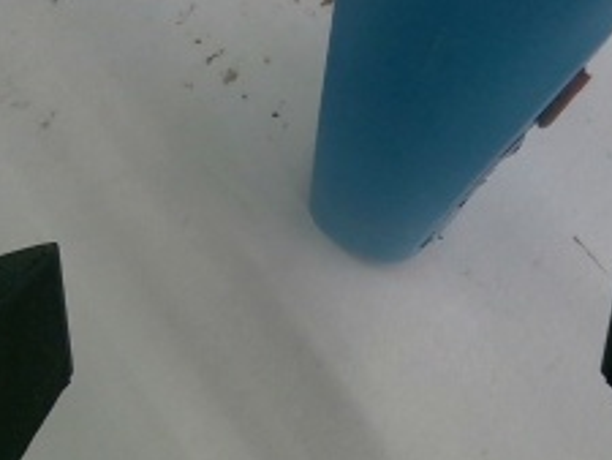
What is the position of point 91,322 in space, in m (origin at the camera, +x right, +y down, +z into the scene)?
(-0.072, 0.031, 0.194)

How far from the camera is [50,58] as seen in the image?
217mm

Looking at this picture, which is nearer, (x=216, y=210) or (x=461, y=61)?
(x=461, y=61)

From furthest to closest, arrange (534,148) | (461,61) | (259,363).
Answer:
(534,148)
(259,363)
(461,61)

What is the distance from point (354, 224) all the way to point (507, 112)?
0.073m

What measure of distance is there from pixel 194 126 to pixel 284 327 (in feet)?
0.258

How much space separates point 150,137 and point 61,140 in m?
0.032

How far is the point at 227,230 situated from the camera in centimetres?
20.3

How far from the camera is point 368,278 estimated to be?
7.86 inches

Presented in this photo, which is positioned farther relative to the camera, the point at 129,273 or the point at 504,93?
the point at 129,273

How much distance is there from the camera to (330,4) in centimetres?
22.5

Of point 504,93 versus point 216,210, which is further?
point 216,210

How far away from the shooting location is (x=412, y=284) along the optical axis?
0.656ft

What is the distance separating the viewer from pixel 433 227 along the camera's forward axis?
165mm

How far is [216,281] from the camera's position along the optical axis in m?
0.198

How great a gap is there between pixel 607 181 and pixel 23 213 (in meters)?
0.205

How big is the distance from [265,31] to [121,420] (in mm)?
147

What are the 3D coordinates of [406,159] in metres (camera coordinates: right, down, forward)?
(0.020, -0.014, 0.122)

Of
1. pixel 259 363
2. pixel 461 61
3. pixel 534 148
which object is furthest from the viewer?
pixel 534 148

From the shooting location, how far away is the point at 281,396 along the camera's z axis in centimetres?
19.0

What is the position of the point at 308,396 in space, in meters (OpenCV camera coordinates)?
(0.001, 0.053, 0.190)

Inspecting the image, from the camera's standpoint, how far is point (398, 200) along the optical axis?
14.2cm
